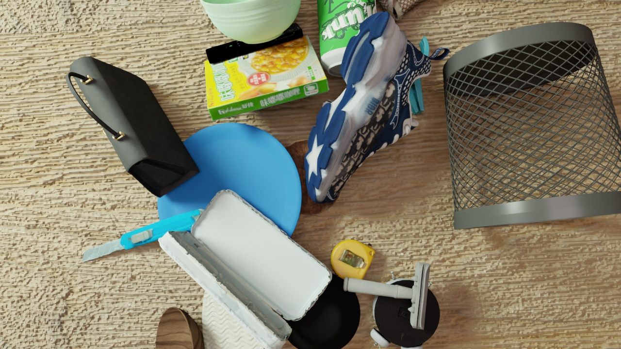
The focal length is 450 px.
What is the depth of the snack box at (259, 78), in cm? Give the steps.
Edge pixels: (205, 92), (319, 62)
True size parallel to the image plane ≈ 17.3 cm
Apparent size = √((319 - 205)² + (92 - 62)²) = 118 px
Distance = focal length · true size / apparent size = 450 · 17.3 / 118 = 66.0 cm
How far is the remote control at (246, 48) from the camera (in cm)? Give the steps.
Edge pixels: (206, 57), (301, 29)
True size parallel to the image plane ≈ 15.3 cm
Apparent size = √((301 - 206)² + (57 - 29)²) = 99 px
Distance = focal length · true size / apparent size = 450 · 15.3 / 99 = 69.5 cm
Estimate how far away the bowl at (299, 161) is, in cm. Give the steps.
Edge pixels: (289, 144), (319, 213)
True size parallel to the image plane ≈ 11.4 cm
Apparent size = √((319 - 289)² + (213 - 144)²) = 75 px
Distance = focal length · true size / apparent size = 450 · 11.4 / 75 = 68.4 cm
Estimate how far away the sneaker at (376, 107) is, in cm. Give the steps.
Edge pixels: (393, 19), (314, 201)
True size parallel to the image plane ≈ 27.5 cm
Apparent size = √((393 - 314)² + (201 - 19)²) = 198 px
Distance = focal length · true size / apparent size = 450 · 27.5 / 198 = 62.5 cm
